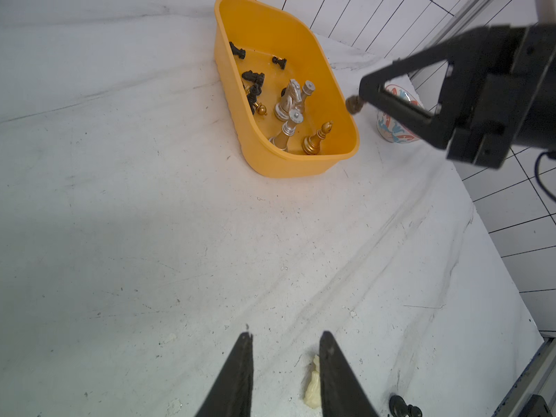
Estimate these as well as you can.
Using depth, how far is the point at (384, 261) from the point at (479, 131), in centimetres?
Approx. 24.4 cm.
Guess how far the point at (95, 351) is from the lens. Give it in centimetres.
Approx. 17.7 cm.
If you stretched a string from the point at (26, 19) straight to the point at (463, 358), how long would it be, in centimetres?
Approx. 66.9 cm.
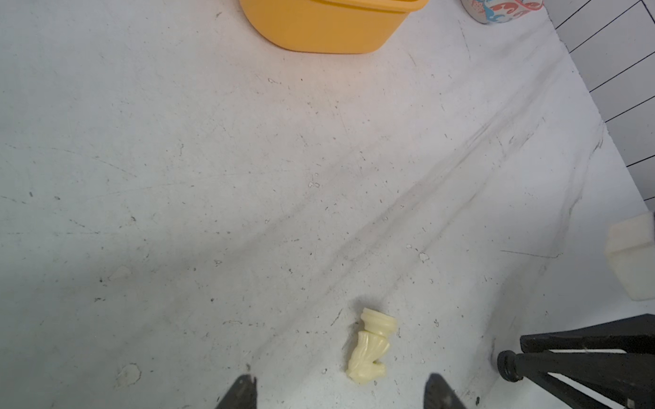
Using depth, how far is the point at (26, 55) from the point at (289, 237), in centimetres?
Approx. 17.4 cm.
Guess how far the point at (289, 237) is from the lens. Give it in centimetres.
Approx. 21.1 cm.
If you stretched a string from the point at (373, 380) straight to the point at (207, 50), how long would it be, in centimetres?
Approx. 23.9 cm.
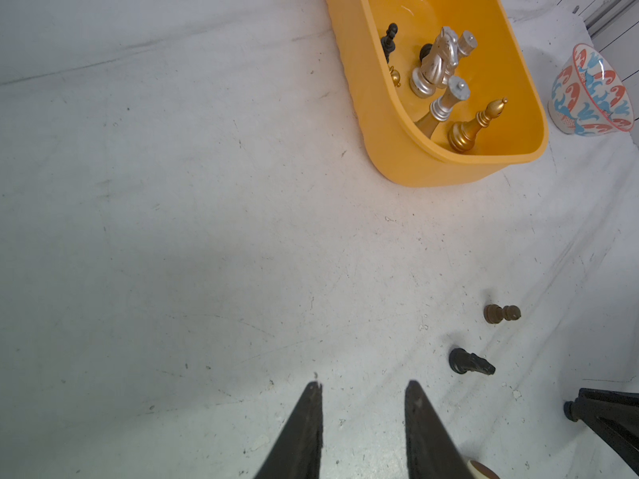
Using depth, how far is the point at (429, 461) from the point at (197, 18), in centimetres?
Approx. 27.2 cm.
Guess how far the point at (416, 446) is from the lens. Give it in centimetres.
Approx. 6.9 cm.
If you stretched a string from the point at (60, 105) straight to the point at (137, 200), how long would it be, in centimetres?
Approx. 6.3 cm.
